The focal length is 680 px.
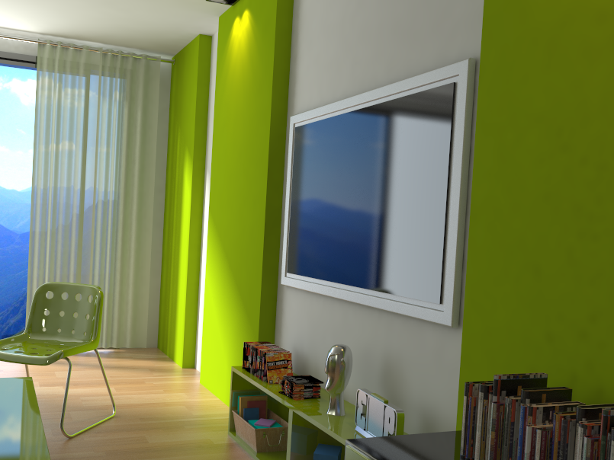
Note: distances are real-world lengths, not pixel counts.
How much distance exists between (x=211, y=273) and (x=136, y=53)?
240 centimetres

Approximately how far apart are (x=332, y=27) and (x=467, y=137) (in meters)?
1.32

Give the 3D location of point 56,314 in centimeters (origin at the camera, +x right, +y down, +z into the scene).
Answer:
(-148, 50, 393)

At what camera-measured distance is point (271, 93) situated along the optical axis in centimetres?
386

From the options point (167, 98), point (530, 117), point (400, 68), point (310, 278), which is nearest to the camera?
point (530, 117)

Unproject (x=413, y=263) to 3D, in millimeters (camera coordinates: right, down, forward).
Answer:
(408, 131, 2613)

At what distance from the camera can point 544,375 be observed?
5.71 ft

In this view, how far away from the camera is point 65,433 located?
3.40 metres

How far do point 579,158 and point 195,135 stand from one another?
3857 millimetres

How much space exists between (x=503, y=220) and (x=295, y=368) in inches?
72.3

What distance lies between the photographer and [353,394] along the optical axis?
120 inches

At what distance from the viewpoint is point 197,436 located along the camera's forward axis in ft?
11.8

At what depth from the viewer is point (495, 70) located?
7.06ft

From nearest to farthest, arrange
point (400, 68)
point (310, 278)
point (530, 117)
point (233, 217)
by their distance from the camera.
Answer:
point (530, 117), point (400, 68), point (310, 278), point (233, 217)

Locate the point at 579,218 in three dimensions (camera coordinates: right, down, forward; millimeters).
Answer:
(715, -30, 1818)

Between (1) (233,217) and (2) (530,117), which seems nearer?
(2) (530,117)

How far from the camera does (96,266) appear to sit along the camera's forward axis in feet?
18.8

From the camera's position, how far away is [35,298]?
3.92 metres

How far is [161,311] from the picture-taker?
19.8ft

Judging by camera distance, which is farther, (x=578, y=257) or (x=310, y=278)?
(x=310, y=278)

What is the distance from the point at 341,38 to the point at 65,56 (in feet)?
10.5

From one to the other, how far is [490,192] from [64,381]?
3548 mm

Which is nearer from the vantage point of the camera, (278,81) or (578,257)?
(578,257)
